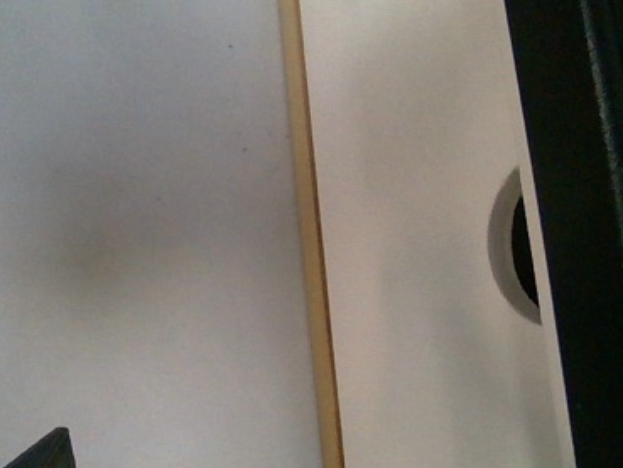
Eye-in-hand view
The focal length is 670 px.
1. Which is more close to camera, the point at <546, 16> or the point at <88, 220>? Use a full sentence.
Between the point at <88, 220> and the point at <546, 16>, the nearer to the camera turns out to be the point at <546, 16>.
2. What is the distance between the point at <367, 164> and the point at <357, 14>, measured point to point (cm)? Use a full sentence.
The distance of the point at <367, 164> from the point at <357, 14> is about 4.7 cm.
3. Could you check if the point at <112, 14> is closer to the camera than 50 cm? True or false?
True.
